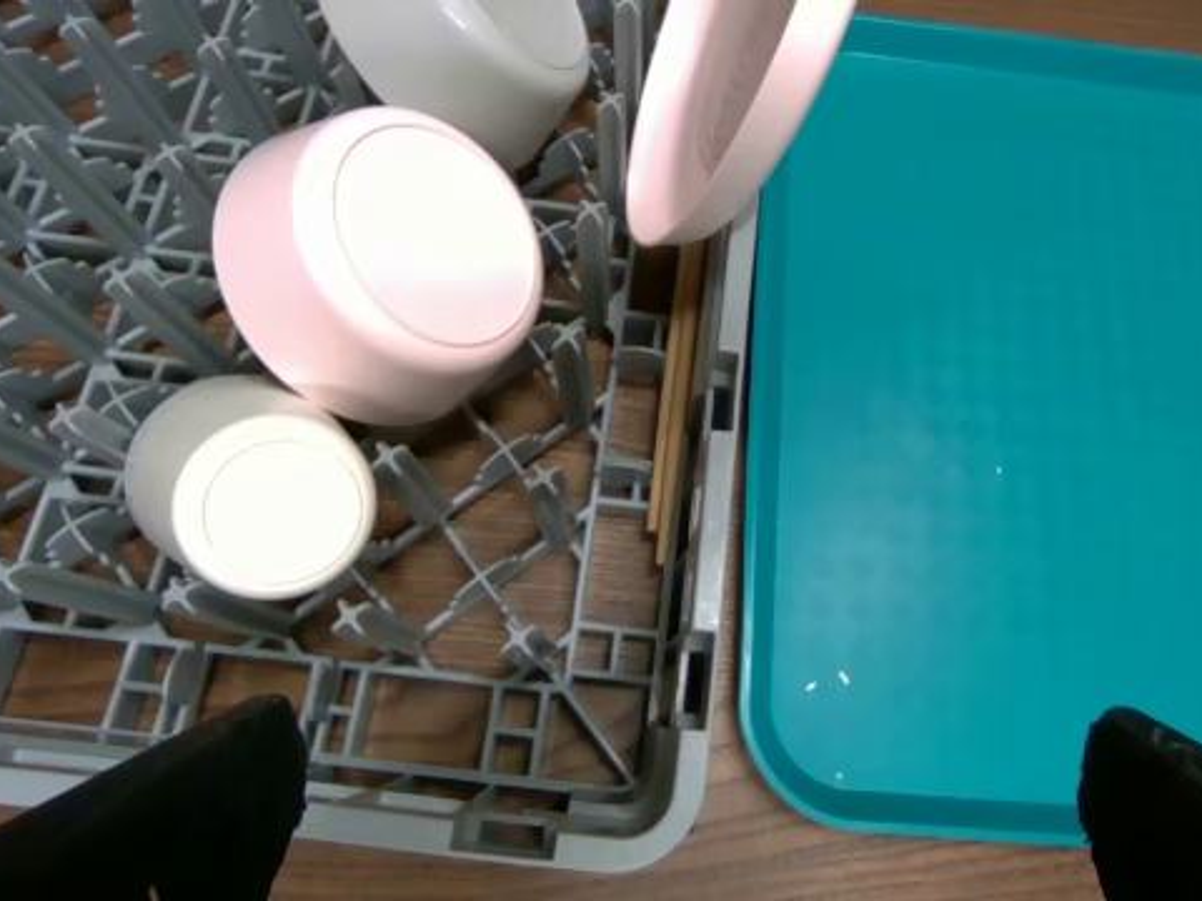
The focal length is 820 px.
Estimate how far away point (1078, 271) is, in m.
0.420
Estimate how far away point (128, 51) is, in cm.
39.5
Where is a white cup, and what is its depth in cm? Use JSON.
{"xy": [251, 486], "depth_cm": 23.6}
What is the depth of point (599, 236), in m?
0.310
